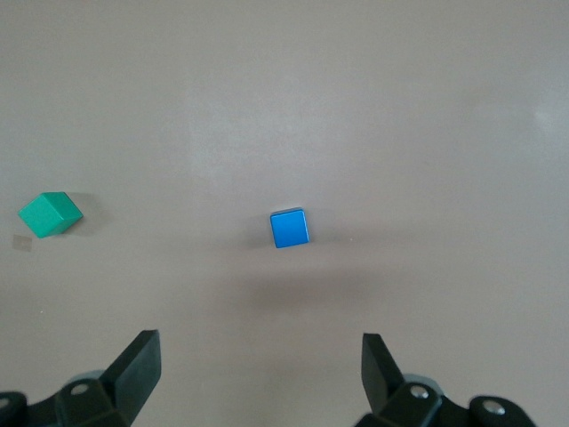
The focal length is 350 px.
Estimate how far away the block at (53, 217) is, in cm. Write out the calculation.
Physical size: about 5.9 cm
Endpoints: (37, 197), (63, 230)
Size in pixels = sqrt((63 - 37)^2 + (230 - 197)^2) = 42 px
Depth = focal length * physical size / size in pixels = 350 * 5.9 / 42 = 49.2 cm
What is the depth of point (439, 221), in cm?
55.3
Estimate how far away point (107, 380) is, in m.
0.114
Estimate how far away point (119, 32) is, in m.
0.513
